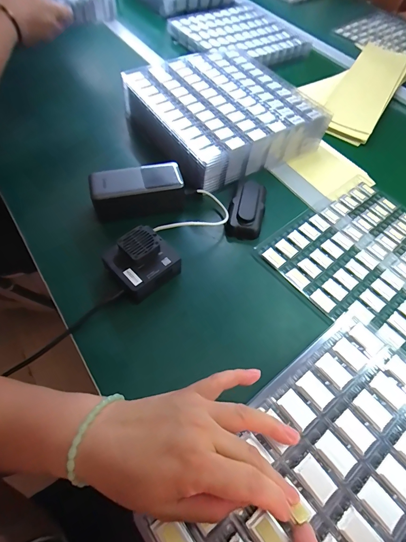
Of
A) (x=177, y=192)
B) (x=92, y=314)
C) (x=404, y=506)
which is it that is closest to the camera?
(x=404, y=506)

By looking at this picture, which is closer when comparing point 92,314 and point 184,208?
point 92,314

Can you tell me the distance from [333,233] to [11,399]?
0.45 meters

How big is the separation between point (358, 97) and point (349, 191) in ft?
1.02

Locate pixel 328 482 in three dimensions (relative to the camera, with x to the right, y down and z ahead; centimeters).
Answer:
(9.8, 16.5, 23.8)

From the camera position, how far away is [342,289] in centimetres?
40.9

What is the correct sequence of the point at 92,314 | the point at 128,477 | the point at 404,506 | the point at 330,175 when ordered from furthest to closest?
1. the point at 330,175
2. the point at 92,314
3. the point at 404,506
4. the point at 128,477

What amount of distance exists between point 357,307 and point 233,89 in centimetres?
41.7

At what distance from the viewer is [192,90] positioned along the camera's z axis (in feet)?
1.71

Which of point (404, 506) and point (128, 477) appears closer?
point (128, 477)

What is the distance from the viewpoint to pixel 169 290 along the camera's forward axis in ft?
1.30

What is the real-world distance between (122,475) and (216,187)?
0.41m

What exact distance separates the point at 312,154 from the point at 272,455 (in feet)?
1.67

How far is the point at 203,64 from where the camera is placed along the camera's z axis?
22.19 inches

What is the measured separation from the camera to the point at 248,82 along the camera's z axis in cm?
55.2

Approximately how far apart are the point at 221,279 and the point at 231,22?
75.4 centimetres

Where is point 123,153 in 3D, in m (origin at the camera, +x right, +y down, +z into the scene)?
(-0.153, -0.226, 0.593)

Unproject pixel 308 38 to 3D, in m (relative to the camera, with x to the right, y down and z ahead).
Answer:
(0.264, -0.585, 0.773)

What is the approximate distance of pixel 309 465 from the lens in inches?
9.58

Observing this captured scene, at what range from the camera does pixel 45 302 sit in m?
0.90

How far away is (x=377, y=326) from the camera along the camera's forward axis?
385mm

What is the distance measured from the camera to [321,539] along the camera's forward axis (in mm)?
219

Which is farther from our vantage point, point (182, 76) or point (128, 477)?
point (182, 76)
